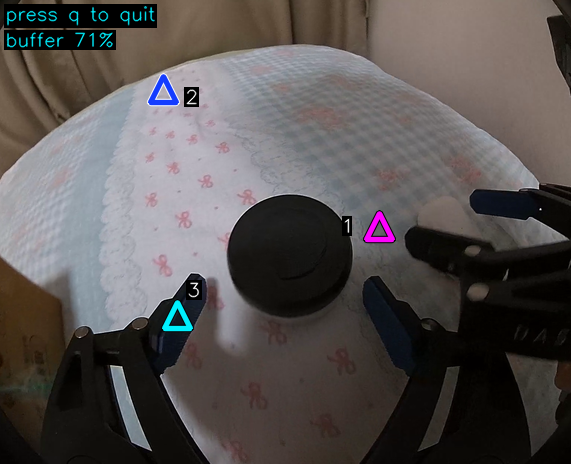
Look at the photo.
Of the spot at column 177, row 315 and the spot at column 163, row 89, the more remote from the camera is the spot at column 163, row 89.
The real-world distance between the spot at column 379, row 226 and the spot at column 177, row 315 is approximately 122 mm.
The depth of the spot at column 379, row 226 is 135 mm.
